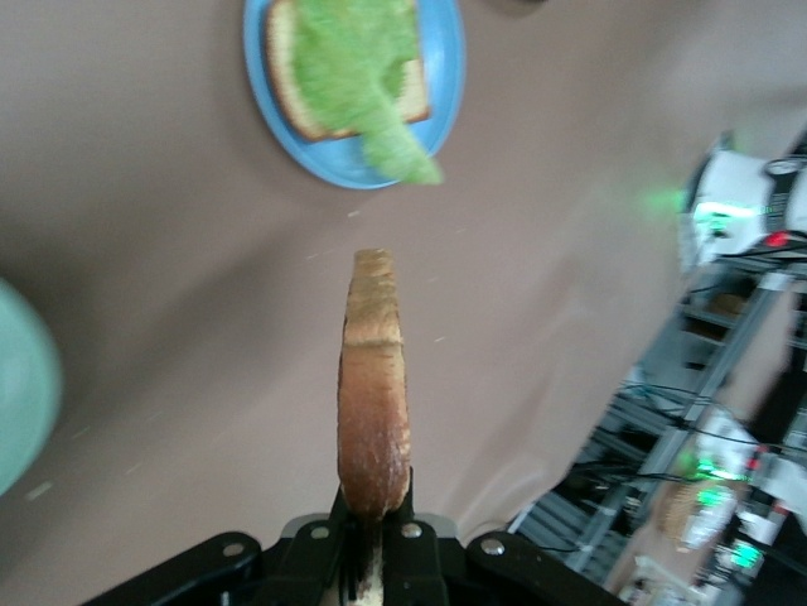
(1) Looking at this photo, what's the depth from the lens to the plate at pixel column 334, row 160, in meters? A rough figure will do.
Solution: Roughly 0.40m
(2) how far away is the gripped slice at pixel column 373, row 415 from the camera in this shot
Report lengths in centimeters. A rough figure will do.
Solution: Roughly 13cm
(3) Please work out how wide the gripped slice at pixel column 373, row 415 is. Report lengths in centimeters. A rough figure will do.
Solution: Roughly 2cm
